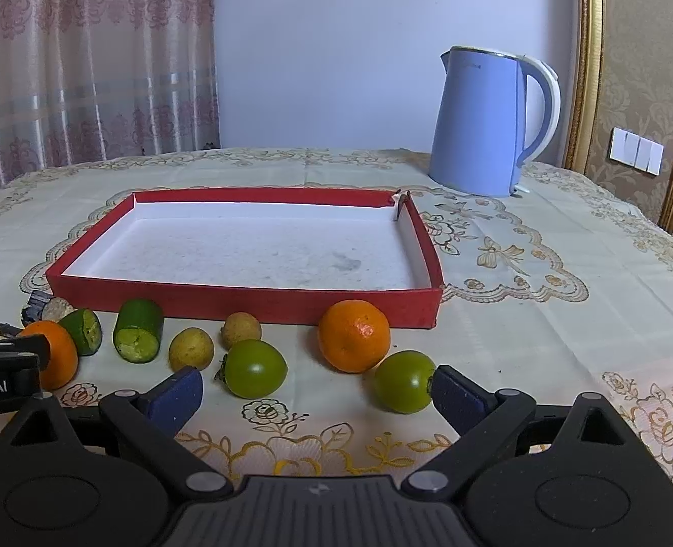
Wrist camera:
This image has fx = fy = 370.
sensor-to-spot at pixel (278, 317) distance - 256 mm.
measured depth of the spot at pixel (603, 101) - 729 mm.
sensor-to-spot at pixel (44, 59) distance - 654 mm.
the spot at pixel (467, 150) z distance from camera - 525 mm.
